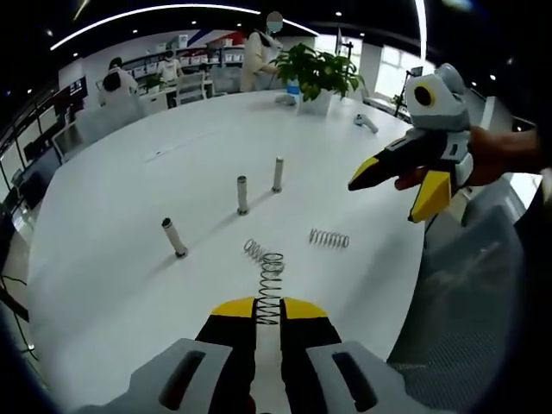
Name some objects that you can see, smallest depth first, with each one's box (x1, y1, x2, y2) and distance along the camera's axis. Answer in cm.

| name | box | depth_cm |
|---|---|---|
| silver metal cylinder | [162, 217, 188, 258] | 19.2 |
| silver metal cylinder | [237, 176, 248, 216] | 21.6 |
| silver metal cylinder | [272, 157, 284, 193] | 29.1 |
| green potted plant | [273, 43, 364, 115] | 55.3 |
| office chair | [210, 67, 237, 97] | 193.2 |
| green potted plant | [145, 74, 162, 93] | 207.5 |
| office chair | [176, 72, 206, 106] | 213.7 |

